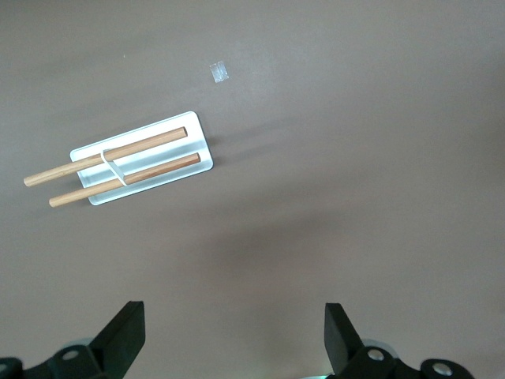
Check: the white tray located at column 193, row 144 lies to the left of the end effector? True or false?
True.
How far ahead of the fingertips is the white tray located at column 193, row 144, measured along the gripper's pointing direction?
Around 15.3 inches to go.
